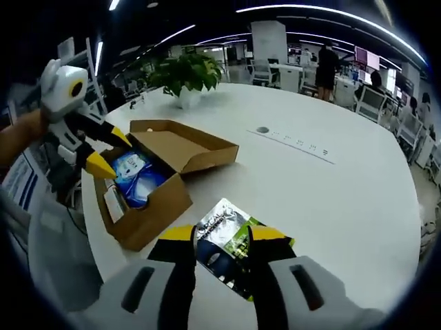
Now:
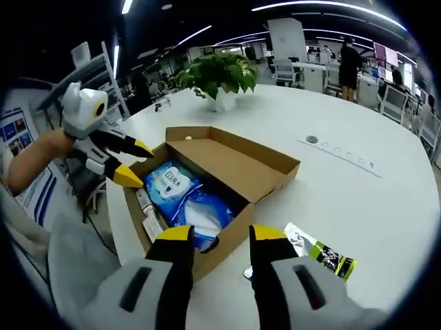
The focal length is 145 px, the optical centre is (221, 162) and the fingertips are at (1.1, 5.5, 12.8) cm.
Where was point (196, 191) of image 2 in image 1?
[146, 170]
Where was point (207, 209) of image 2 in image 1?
[151, 182]
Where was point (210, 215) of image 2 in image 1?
[153, 187]
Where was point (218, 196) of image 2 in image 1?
[160, 172]
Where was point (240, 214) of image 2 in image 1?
[167, 181]
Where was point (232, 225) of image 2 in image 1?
[160, 189]
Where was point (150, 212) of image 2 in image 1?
[112, 190]
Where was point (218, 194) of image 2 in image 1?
[161, 171]
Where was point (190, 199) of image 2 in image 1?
[141, 176]
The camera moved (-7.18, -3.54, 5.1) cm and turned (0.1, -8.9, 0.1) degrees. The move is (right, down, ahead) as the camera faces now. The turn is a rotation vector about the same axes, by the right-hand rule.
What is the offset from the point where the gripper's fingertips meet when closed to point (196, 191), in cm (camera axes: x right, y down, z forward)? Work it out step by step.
In image 1: (146, 170)
Lens distortion: too large to triangulate
Depth by eye ≈ 25.9 cm
Right of the camera = (x - centre x) · depth / focal length = (196 - 221) · 25.9 / 145 = -4.5 cm
Down from the camera = (y - centre y) · depth / focal length = (191 - 162) · 25.9 / 145 = 5.2 cm
Offset = (right, down, depth) - fingertips = (-4.5, 5.2, 25.9) - (1.1, 5.5, 12.8) = (-5.6, -0.3, 13.1) cm
Is that point where the fingertips would close? no
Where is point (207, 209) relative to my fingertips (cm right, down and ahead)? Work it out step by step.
In image 1: (151, 182)
Lens distortion: too large to triangulate
Depth by eye ≈ 22.9 cm
Right of the camera ≈ -2.3 cm
Down from the camera ≈ 7.7 cm
Offset = (right, down, depth) - fingertips = (-2.3, 7.7, 22.9) - (1.1, 5.5, 12.8) = (-3.4, 2.2, 10.1) cm
Is that point where the fingertips would close? no
